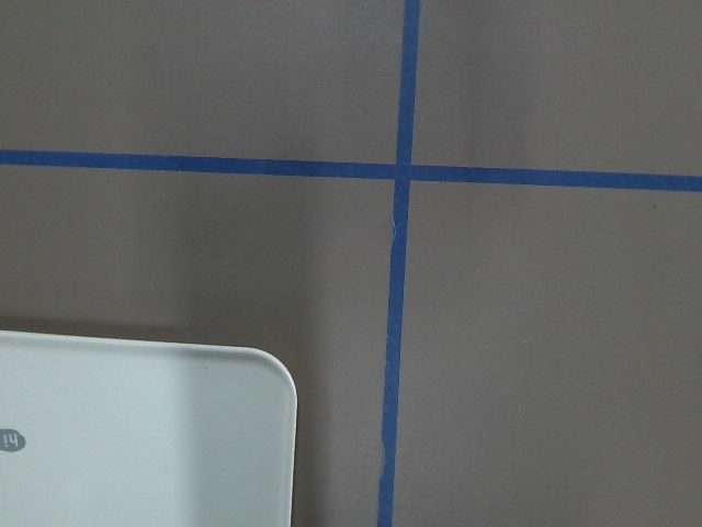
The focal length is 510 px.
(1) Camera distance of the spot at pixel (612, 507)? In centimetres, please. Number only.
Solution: 34.4
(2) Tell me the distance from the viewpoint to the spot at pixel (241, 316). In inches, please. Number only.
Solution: 13.6
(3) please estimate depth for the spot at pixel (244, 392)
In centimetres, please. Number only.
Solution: 34.4
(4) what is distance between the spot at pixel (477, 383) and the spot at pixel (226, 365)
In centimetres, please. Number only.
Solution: 17.1
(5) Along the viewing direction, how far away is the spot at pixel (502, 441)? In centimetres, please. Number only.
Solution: 34.4
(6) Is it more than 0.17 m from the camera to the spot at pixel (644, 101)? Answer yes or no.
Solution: yes
